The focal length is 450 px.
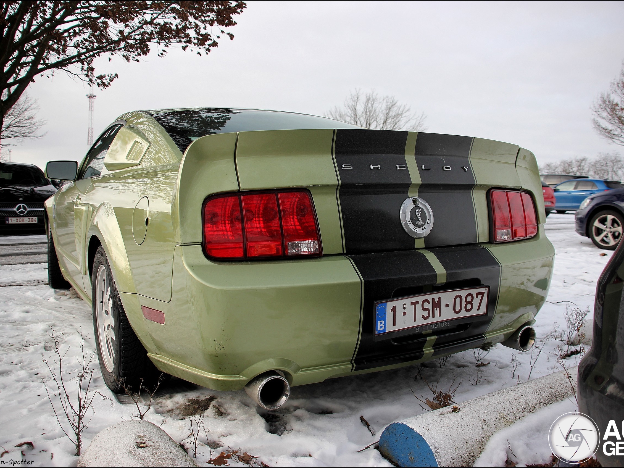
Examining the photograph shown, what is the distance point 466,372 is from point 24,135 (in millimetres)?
40685

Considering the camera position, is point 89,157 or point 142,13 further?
point 142,13

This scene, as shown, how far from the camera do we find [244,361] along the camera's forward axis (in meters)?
1.54

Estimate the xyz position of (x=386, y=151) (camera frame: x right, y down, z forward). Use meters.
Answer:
(0.30, -0.33, 1.79)

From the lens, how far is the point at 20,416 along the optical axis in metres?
1.90

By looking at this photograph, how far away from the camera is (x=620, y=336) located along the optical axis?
1.06 metres

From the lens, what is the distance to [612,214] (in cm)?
722

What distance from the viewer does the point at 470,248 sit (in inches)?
76.1

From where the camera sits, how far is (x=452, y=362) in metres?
2.62

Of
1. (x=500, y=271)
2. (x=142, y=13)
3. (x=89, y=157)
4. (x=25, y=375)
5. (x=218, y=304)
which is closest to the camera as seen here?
(x=218, y=304)

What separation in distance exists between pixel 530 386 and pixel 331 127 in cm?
174

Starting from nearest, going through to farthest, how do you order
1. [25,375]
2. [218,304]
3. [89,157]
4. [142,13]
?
[218,304] → [25,375] → [89,157] → [142,13]

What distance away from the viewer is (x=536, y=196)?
227 cm

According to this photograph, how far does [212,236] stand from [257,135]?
39 centimetres

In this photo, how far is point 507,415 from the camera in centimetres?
162

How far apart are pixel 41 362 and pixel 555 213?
63.5 ft

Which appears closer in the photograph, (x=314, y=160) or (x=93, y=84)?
(x=314, y=160)

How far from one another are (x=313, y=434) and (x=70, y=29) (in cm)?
1362

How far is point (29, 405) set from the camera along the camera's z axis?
2.01 meters

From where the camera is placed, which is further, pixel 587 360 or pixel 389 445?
pixel 389 445

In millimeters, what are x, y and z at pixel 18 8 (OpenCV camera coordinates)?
(-7205, -5557, 11310)

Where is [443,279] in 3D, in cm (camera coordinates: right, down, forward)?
(52, 18, 176)

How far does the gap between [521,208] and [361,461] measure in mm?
1395
